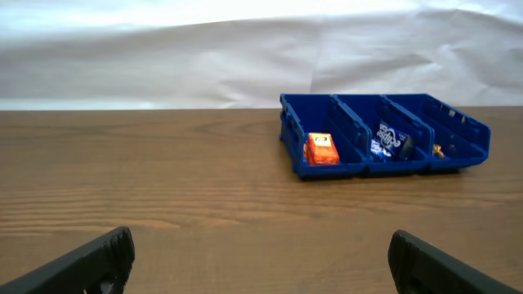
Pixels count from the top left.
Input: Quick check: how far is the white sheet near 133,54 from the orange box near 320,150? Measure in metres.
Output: 0.414 m.
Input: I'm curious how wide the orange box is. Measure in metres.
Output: 0.047 m.
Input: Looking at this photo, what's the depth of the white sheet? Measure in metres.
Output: 0.528 m.
